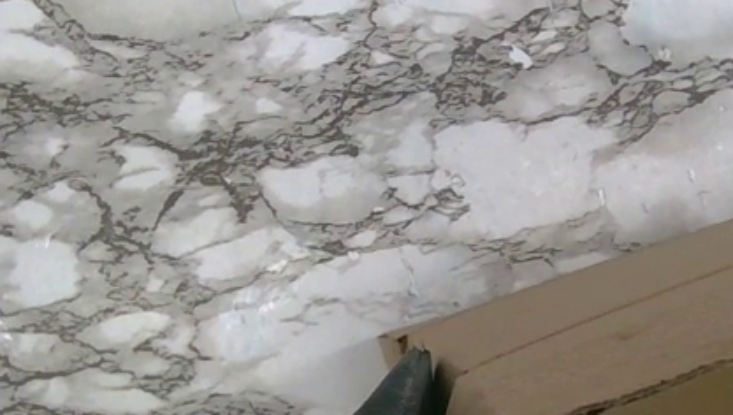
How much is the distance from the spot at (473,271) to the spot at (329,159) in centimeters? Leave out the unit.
6.1
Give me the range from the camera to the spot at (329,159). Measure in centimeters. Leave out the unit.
26.2
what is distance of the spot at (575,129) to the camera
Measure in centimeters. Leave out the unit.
26.7
